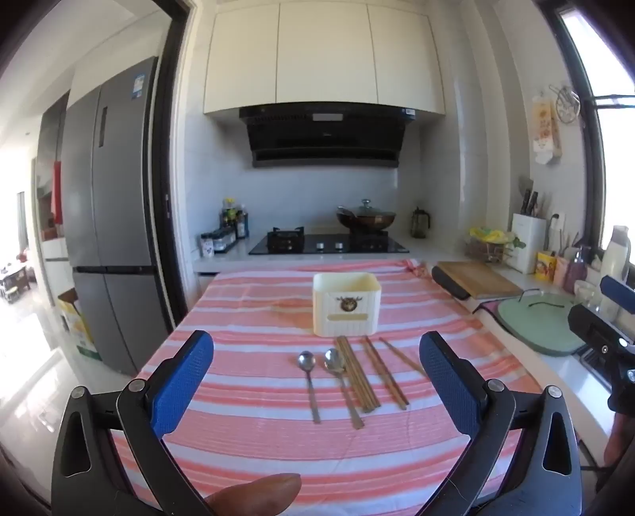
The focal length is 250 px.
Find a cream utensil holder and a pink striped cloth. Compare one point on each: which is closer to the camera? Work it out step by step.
Cream utensil holder: pixel (347, 300), depth ≈ 54.8 cm
Pink striped cloth: pixel (245, 427), depth ≈ 31.9 cm
Compare the depths: 31.9 < 54.8
Closer to the camera: pink striped cloth
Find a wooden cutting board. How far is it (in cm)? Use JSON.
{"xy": [483, 283], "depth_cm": 65.7}
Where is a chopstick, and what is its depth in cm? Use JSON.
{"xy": [376, 357], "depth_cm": 49.8}
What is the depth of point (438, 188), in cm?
121.4
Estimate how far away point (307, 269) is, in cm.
97.5
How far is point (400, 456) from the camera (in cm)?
25.7
